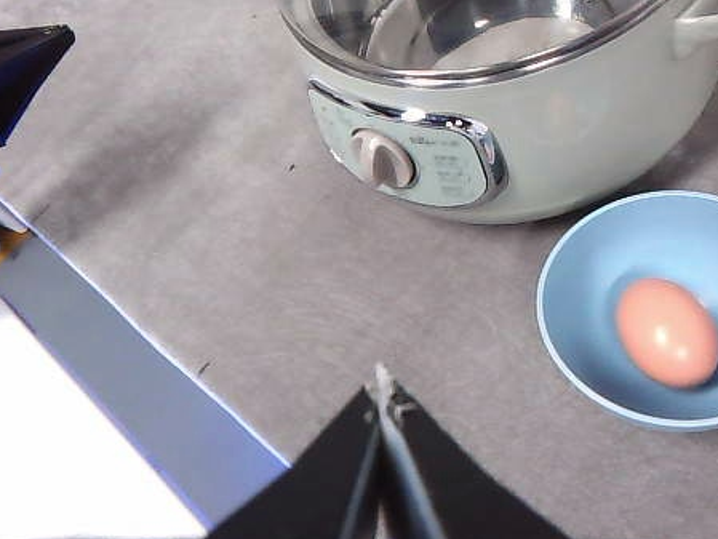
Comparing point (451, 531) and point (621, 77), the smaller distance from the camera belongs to point (451, 531).
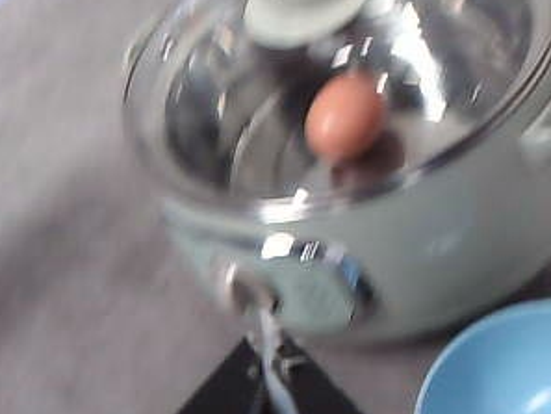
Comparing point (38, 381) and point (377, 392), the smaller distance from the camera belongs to point (377, 392).
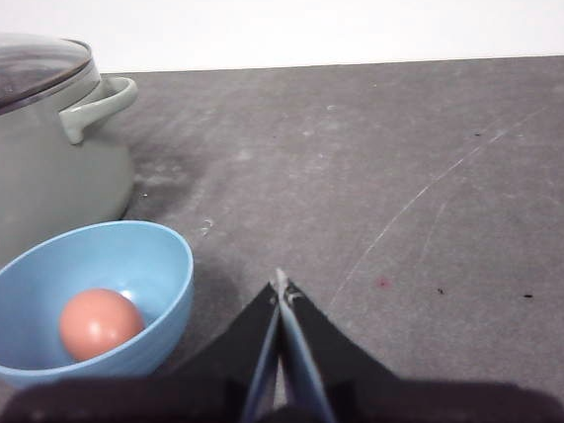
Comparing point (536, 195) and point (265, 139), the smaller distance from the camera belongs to point (536, 195).
